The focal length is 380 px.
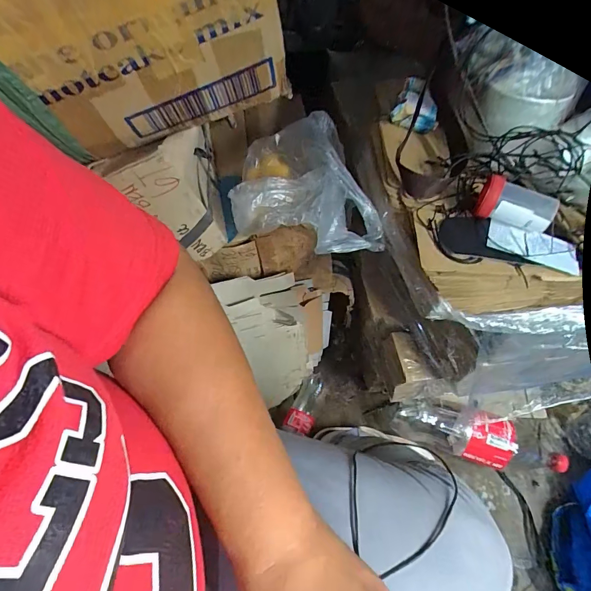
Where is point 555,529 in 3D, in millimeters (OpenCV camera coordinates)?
(436, 392, 632)

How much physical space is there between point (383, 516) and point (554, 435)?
64.5 centimetres

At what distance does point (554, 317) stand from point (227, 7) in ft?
1.411

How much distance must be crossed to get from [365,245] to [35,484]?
37.3cm

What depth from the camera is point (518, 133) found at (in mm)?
403

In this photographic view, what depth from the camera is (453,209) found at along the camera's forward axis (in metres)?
0.414

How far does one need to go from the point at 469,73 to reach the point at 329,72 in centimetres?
48.1

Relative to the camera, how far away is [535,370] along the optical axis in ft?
1.742

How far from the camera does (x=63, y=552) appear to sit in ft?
0.399

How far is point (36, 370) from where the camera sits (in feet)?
0.444

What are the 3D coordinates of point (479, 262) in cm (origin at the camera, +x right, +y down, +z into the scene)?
(18.4, -3.3, 37.6)

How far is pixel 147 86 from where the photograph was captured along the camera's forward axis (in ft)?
1.158

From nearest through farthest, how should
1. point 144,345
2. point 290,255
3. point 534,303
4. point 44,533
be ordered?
point 44,533 → point 144,345 → point 534,303 → point 290,255

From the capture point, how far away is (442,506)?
0.288 metres

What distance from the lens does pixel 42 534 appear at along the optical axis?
11.8cm

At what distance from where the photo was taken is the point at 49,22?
11.05 inches

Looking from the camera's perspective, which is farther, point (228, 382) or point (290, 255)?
point (290, 255)

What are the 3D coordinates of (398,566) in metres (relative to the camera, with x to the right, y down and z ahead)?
(0.070, 0.184, 0.256)

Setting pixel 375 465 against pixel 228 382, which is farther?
pixel 375 465

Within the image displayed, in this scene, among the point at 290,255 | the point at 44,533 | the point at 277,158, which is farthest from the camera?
the point at 290,255

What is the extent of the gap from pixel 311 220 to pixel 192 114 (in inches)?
6.73

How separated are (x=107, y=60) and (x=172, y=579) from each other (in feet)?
1.234

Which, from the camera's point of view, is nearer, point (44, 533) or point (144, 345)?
point (44, 533)
